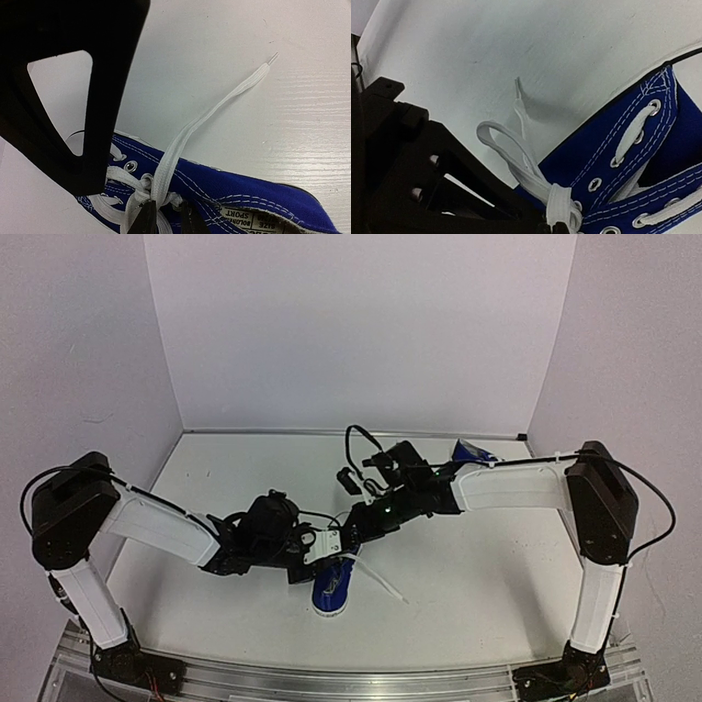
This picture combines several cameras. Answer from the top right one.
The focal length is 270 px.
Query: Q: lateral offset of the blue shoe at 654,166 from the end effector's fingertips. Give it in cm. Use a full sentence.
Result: With respect to the gripper tips, the lateral displacement of the blue shoe at 654,166 is 4.8 centimeters right.
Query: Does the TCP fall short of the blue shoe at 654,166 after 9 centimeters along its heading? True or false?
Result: False.
